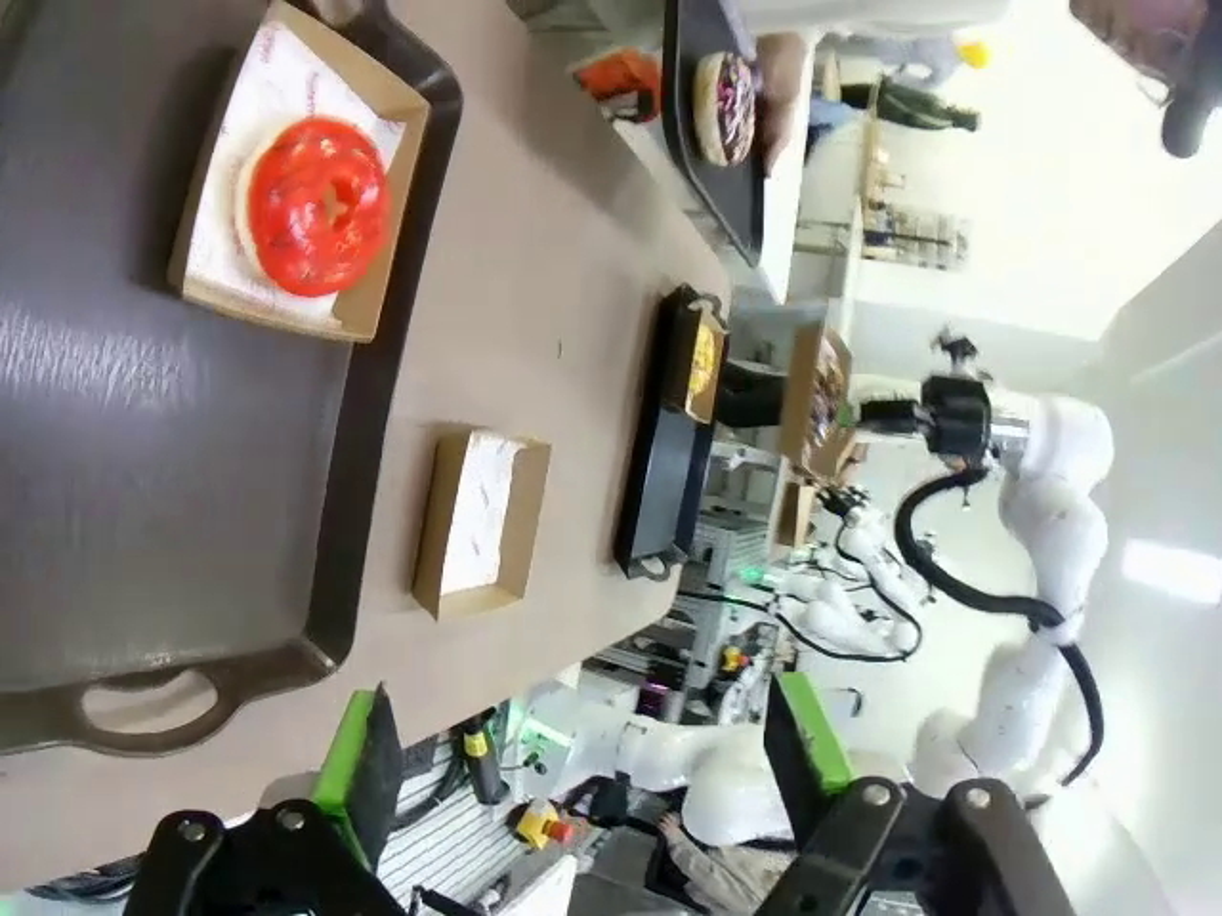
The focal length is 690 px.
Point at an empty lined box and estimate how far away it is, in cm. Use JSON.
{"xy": [482, 521], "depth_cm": 57.2}
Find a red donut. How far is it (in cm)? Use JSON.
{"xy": [316, 201], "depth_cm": 29.7}
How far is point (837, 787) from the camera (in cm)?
9.6
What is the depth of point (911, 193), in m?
4.237
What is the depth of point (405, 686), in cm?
51.1
